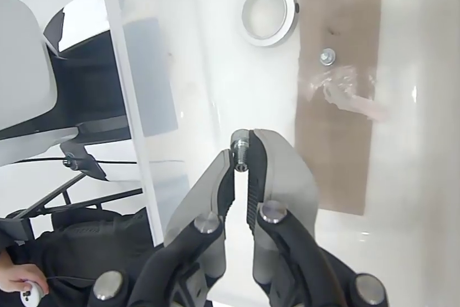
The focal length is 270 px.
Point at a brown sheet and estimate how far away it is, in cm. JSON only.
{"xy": [341, 157], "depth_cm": 22.5}
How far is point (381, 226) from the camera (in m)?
0.224
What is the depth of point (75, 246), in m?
0.788
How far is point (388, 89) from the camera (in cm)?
19.9
